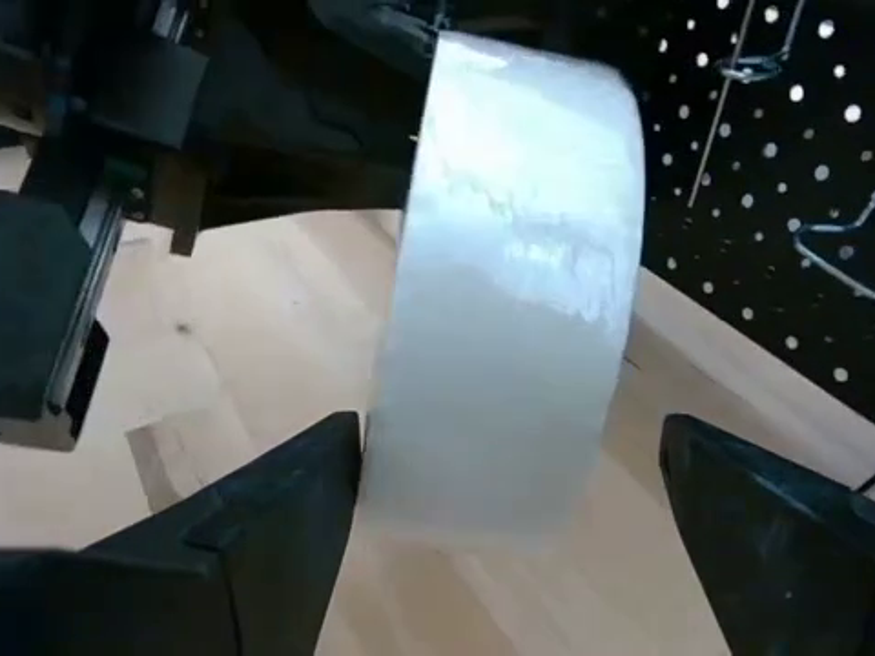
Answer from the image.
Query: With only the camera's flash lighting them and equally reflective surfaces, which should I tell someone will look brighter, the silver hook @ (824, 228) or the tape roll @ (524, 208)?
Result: the tape roll
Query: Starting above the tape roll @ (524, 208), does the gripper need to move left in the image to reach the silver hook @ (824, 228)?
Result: no
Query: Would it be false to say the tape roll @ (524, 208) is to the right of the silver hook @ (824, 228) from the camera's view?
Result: yes
